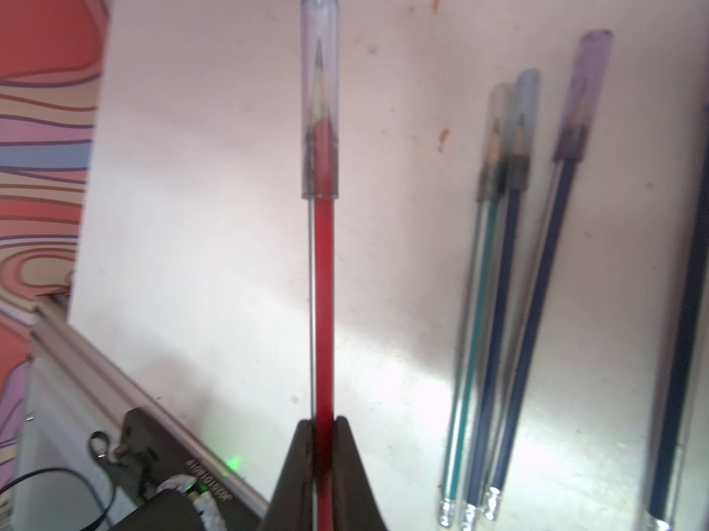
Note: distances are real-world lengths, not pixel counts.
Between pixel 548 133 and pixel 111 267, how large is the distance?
0.348 m

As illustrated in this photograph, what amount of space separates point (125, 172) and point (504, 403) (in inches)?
13.07

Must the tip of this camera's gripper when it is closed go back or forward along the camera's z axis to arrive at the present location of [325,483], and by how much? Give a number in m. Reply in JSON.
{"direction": "back", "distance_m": 0.028}

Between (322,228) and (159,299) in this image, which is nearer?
(322,228)

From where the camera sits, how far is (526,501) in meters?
0.145

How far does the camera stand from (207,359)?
0.219 metres

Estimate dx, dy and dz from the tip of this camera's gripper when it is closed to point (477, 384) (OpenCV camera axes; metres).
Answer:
(0.067, 0.003, 0.056)

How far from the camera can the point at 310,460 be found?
74 millimetres

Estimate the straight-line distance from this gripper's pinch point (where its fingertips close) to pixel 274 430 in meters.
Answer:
0.123

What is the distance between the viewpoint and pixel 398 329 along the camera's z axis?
165mm

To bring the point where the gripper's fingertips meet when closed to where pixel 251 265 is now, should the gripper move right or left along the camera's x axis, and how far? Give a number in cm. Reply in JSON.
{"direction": "left", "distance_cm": 6.4}

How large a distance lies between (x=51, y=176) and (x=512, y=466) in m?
0.482

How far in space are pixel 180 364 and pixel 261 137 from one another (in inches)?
7.03

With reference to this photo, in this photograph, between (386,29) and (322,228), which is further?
(386,29)

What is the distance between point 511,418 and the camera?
0.144 meters

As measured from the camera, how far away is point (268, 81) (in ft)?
0.636

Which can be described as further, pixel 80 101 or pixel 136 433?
pixel 80 101

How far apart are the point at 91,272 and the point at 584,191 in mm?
392

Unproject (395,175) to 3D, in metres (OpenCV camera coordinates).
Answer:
(0.021, -0.045, 0.164)

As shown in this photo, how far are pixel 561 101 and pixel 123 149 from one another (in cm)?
32.6

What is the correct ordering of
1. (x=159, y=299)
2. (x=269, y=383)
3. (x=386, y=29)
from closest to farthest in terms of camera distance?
(x=386, y=29) < (x=269, y=383) < (x=159, y=299)

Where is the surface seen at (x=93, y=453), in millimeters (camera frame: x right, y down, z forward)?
(-226, 152, 235)

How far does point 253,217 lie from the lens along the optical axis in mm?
200

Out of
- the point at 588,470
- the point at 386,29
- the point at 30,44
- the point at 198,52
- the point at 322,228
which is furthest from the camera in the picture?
the point at 30,44

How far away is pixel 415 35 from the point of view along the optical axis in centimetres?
15.9

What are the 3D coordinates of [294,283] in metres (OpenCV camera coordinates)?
(-0.040, 0.011, 0.188)

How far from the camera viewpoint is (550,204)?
138 mm
